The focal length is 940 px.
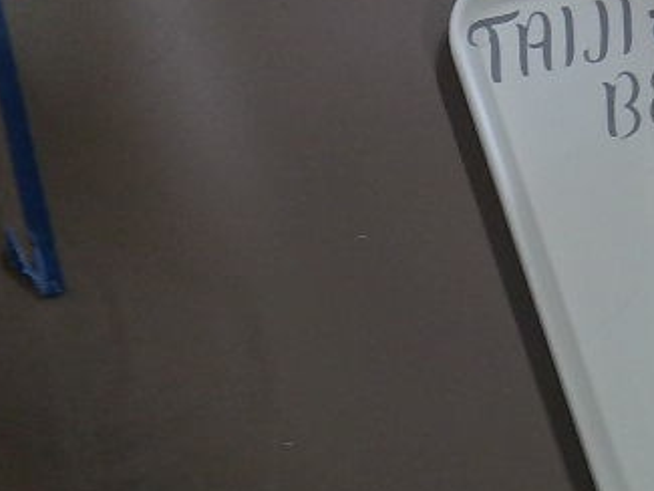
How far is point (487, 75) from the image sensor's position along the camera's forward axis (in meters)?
0.422

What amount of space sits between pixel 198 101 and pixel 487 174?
128 mm

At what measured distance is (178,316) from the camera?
39.0 cm

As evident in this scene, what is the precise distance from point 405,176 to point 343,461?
125 millimetres

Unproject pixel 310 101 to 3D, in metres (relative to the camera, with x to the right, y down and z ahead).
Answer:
(-0.006, -0.062, 0.417)

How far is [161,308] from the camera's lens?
39.1cm

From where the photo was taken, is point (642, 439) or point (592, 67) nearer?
point (642, 439)

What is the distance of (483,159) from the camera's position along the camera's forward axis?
1.352 ft

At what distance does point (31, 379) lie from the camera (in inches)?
15.05

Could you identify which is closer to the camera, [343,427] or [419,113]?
[343,427]

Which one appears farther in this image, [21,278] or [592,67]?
[592,67]

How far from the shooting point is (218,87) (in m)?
0.417

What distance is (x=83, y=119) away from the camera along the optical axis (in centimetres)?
41.2

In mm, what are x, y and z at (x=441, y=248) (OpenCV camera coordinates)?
(49, 1, 401)

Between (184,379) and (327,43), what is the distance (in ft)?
0.522

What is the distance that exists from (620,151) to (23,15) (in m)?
0.263

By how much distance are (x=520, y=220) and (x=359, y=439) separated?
117 mm

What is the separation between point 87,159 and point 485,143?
6.59 inches

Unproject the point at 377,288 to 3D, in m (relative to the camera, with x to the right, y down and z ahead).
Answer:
(0.021, 0.018, 0.395)

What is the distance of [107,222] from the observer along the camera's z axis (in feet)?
1.313

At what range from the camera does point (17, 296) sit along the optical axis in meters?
0.391
